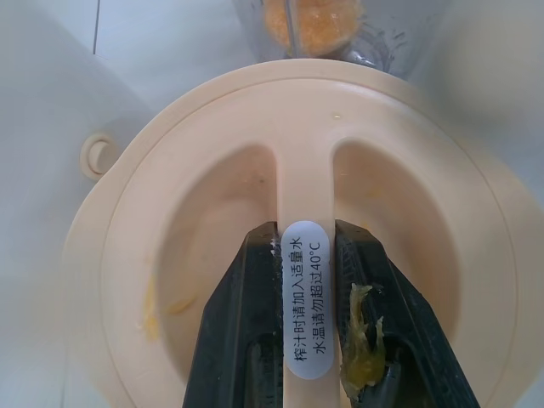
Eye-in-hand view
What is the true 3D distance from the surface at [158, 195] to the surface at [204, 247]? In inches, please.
1.0in.
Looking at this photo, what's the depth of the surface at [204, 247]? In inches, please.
4.6in.
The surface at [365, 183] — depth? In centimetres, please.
11.7cm.
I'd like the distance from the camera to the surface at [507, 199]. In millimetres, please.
105mm.
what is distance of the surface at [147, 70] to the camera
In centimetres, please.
26.8cm.
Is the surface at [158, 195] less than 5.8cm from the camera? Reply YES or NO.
NO.
